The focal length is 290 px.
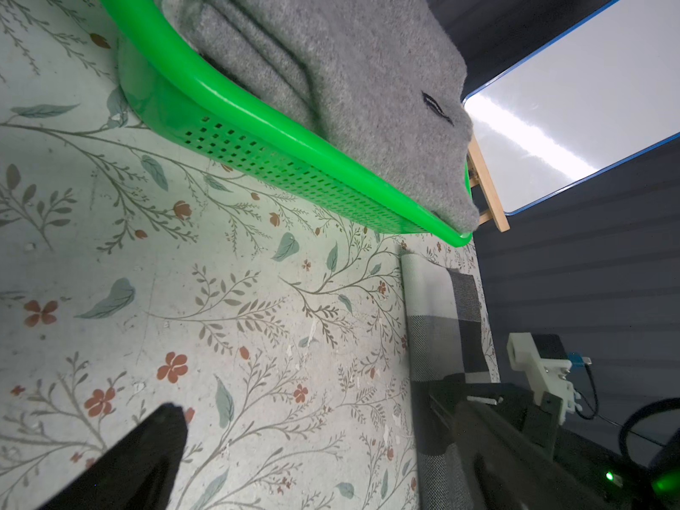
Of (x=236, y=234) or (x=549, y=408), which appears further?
(x=549, y=408)

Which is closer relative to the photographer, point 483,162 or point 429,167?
point 429,167

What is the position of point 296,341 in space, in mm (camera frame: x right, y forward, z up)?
(-37, 237, -68)

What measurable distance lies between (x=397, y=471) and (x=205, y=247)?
0.291 m

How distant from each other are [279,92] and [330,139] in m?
0.042

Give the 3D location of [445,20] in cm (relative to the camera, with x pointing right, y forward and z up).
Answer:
(18.1, 51.4, 38.4)

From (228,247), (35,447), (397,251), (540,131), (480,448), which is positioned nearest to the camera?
(480,448)

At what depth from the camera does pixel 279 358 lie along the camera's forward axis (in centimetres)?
22.1

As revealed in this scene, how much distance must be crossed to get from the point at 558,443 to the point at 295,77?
32.6 centimetres

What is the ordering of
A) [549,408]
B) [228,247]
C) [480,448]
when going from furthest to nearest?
1. [549,408]
2. [228,247]
3. [480,448]

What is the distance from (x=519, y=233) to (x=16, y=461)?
787 millimetres

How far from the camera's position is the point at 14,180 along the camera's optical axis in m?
0.123

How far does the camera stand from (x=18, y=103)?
12.9 cm

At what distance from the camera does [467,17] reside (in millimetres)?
516

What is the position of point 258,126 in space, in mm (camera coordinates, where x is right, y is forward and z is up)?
(-36, 124, 53)

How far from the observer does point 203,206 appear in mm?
194

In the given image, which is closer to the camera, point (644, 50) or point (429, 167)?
point (429, 167)

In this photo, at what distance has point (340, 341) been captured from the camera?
10.94 inches

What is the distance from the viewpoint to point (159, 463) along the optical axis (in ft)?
0.259

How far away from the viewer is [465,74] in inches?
13.92

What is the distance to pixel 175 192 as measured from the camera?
181 mm

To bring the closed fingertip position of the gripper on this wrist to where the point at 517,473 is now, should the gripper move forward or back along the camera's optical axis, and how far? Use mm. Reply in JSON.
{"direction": "back", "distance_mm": 25}

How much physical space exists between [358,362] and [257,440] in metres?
0.124

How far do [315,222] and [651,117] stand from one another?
1.701ft

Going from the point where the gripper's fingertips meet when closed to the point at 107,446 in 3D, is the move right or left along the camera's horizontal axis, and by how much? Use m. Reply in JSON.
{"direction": "left", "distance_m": 0.108}

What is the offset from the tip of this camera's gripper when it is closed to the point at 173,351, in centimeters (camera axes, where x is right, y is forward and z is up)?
(-9.3, 6.9, -0.4)

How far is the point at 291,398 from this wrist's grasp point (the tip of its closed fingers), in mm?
143
